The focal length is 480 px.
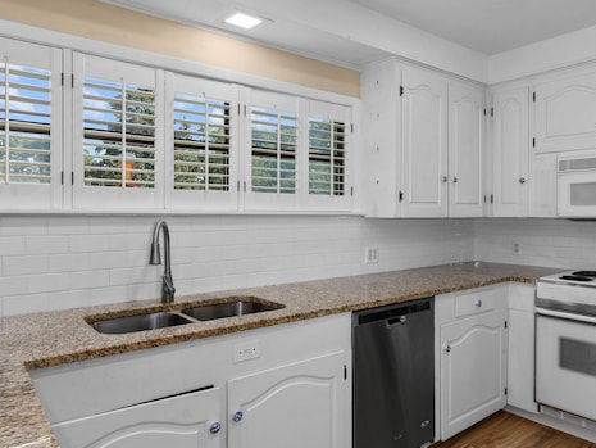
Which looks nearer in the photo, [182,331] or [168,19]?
[182,331]

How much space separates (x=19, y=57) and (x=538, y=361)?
10.4ft

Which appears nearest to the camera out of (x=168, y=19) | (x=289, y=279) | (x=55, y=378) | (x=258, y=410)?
(x=55, y=378)

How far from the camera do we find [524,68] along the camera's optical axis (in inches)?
130

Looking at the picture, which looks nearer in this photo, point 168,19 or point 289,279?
point 168,19

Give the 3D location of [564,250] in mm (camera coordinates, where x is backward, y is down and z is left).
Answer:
(-3419, 198, -1961)

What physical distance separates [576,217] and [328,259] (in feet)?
5.26

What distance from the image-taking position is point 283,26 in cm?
241

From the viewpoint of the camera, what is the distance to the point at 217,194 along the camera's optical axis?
2.49 meters

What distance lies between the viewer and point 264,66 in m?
2.65

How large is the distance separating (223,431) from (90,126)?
4.58ft

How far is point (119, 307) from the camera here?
84.3 inches

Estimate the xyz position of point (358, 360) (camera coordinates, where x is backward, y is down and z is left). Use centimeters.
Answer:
(-224, 64, -29)

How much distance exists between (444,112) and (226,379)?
2.33m

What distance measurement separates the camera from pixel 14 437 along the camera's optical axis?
0.91m

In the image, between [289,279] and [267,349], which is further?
[289,279]

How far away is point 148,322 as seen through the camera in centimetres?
216

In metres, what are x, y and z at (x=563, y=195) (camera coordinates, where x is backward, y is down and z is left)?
(-3.02, -0.18, -1.73)

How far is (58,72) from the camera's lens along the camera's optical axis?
203 centimetres

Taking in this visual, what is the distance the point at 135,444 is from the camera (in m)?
1.61

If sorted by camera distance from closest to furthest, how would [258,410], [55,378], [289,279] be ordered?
[55,378]
[258,410]
[289,279]

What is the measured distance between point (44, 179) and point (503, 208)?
2952 mm

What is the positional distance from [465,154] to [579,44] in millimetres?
991
